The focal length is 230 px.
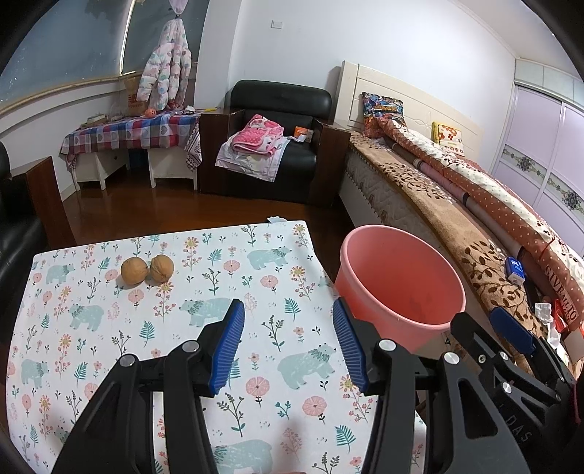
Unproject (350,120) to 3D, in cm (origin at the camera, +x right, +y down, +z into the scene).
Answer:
(50.7, -105.5, 162.1)

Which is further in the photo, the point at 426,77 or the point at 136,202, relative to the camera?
the point at 426,77

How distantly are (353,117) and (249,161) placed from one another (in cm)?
103.3

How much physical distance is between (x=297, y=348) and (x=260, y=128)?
140.2cm

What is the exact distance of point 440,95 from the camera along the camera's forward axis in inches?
56.78

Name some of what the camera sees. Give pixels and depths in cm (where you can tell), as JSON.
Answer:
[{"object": "floral bear-print cloth", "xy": [204, 321]}, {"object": "checked cloth", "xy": [128, 131], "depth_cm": 105.8}, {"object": "pink plastic bucket", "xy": [398, 281], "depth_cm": 41.4}]

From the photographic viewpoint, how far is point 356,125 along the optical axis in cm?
164.2

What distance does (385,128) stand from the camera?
1280mm

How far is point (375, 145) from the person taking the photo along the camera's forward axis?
1212 millimetres

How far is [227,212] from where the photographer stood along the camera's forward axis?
129.1 centimetres

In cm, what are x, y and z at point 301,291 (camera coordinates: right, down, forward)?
(1.6, 5.7, 29.1)

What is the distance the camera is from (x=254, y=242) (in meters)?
0.345

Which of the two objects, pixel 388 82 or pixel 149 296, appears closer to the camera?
pixel 149 296

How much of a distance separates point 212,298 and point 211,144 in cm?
121.6

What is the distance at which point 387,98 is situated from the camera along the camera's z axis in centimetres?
144.2

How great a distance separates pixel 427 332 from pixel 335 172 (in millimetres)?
1255

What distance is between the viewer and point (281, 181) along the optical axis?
134.9 cm

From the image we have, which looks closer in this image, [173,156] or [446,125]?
[173,156]
